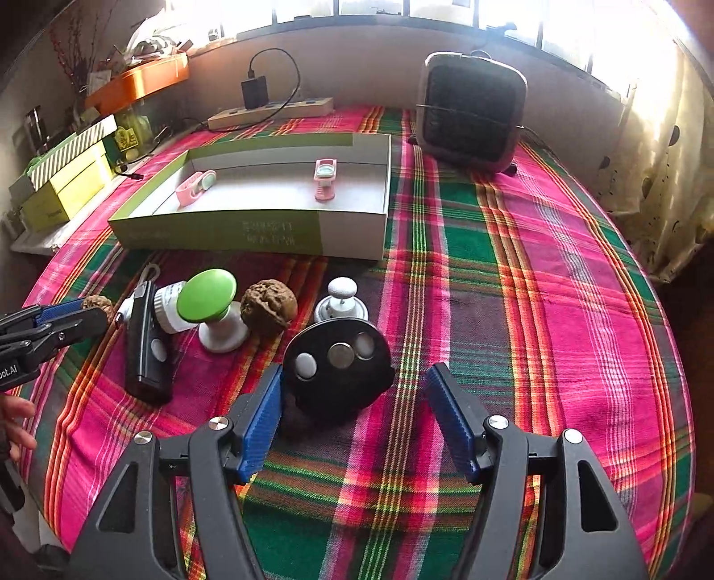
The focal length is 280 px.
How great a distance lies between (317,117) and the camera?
414 millimetres

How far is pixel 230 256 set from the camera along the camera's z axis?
0.179 m

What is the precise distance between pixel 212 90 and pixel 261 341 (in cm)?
68.4

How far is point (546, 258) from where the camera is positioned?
178 millimetres

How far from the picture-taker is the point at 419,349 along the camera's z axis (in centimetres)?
13.5

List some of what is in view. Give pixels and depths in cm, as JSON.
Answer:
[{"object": "round black disc", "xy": [337, 363], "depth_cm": 10.5}, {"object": "green-topped suction holder", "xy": [210, 308], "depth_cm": 11.4}, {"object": "white knob", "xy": [342, 293], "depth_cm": 12.0}, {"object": "open green cardboard box", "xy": [214, 229], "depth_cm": 16.4}]

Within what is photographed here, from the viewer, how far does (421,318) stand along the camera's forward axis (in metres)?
0.147

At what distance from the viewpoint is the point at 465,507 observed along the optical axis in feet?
0.273

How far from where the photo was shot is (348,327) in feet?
0.381

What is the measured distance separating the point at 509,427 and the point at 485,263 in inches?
5.20

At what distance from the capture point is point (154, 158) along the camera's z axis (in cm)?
36.8

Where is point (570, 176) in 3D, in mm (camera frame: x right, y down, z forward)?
(352, -200, 309)

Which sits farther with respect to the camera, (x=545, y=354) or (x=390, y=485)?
(x=545, y=354)

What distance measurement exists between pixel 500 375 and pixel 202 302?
153 millimetres

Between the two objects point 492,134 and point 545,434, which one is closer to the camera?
point 545,434

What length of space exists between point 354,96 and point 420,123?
327 millimetres

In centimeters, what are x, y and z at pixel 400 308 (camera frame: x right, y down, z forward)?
(2.5, 0.5, 15.1)

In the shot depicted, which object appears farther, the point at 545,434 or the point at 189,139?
the point at 189,139
